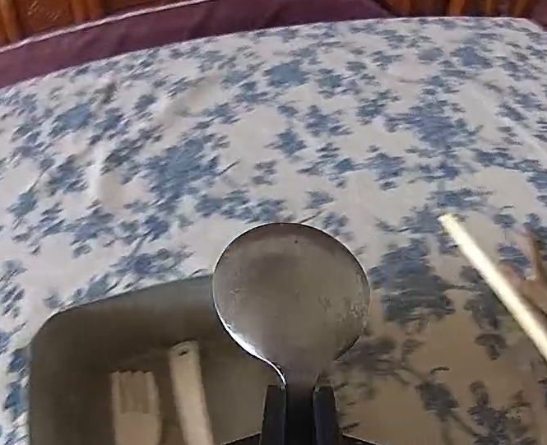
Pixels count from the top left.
Prompt: The point at [232, 265] to the white fork at [136, 441], how far (metres)? A rough figure will do. Return JSON.
Response: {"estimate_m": 0.15}

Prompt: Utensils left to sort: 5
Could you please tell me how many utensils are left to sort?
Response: There are 5 utensils left to sort.

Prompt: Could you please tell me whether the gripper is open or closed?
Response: Closed on the spoon's handle.

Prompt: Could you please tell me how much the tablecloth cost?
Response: I'm sorry, but the photo doesn't show what the tablecloth cost.

Prompt: Quick one: depth of the white fork at [136, 441] (metres)? A rough figure will do. Return JSON.
Response: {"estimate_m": 0.23}

Prompt: Depth check: which is nearer the camera, the point at [90, 179] or the point at [302, 238]? Return JSON.
Response: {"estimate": "point at [302, 238]"}

Prompt: So how far away from us is the grey tray at [70, 416] in this picture (metres)? A rough figure will do. Return JSON.
Response: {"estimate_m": 0.23}

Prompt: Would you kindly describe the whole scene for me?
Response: A metal spoon with a dark handle is held in front of the camera, above a table covered in a white cloth with a blue floral pattern. At the lower left is a grey tray with a pale fork and another pale, long-handled item in it. A pale stick is visible at the right, and there is brown wood at the top edge.

